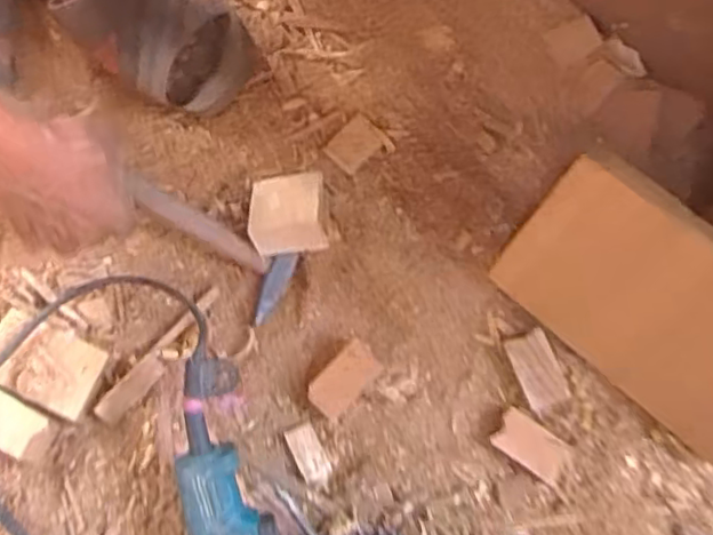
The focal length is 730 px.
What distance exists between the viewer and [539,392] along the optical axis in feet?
2.00

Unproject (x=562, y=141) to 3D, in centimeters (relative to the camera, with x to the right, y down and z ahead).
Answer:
(18.6, -11.4, 67.2)

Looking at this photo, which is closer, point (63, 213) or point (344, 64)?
point (63, 213)

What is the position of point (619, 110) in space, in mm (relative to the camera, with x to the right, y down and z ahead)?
(235, -141, 667)

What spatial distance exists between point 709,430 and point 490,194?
0.847 ft

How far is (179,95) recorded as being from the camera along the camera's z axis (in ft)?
2.22

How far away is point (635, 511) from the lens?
1.952 feet

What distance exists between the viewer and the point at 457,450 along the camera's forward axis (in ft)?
2.00

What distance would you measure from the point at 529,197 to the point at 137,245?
1.172 feet

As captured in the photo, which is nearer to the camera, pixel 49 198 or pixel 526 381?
pixel 49 198

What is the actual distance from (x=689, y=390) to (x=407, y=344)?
22.0 cm

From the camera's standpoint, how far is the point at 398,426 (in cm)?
61.6

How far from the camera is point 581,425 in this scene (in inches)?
24.00

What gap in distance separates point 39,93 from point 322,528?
479 millimetres

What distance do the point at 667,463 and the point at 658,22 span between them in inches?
14.33

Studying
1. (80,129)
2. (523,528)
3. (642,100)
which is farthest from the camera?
(642,100)

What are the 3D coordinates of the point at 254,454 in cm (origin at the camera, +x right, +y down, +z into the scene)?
(-8.3, 15.2, 58.8)

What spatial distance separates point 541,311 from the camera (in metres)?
0.62

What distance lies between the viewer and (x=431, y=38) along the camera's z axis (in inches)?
27.21

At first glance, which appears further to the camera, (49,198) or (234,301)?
(234,301)

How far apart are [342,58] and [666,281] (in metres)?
0.35

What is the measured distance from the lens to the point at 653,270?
0.54 meters

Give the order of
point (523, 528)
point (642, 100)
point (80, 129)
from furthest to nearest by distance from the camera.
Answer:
1. point (642, 100)
2. point (523, 528)
3. point (80, 129)
